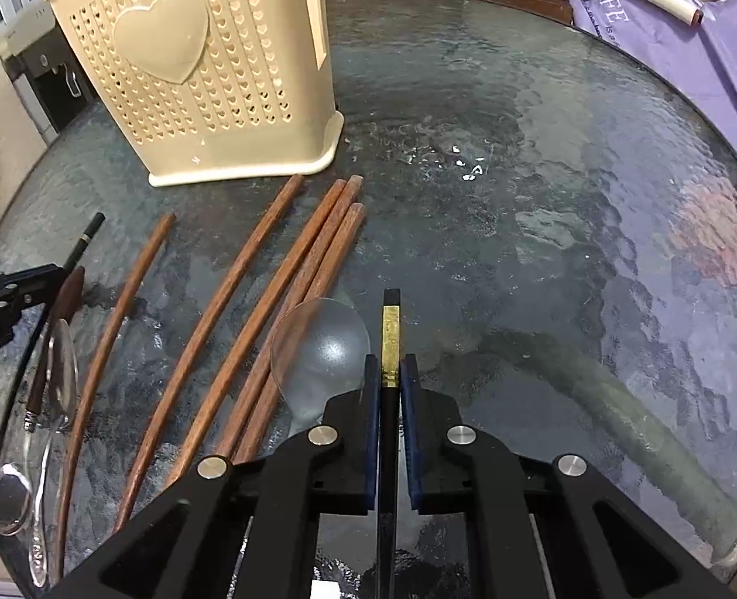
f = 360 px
1. Where along the depth axis is the point at x=603, y=373, counting from the camera? Measure in cm. Answer in JSON.
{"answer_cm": 12.3}
2. am i right that the point at x=567, y=361 is further from camera than the point at x=501, y=178
Answer in JSON.
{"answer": false}
3. How far from the camera would you say the point at x=652, y=222 is? Measure in cm. Answer in JSON.
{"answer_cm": 15.5}
4. Can you tell how far the point at x=478, y=457 is from the camera? Measure in cm. Answer in JSON.
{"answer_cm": 6.8}
5. Depth to the point at x=486, y=293, please. Measure in cm. Answer in JSON.
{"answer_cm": 14.7}
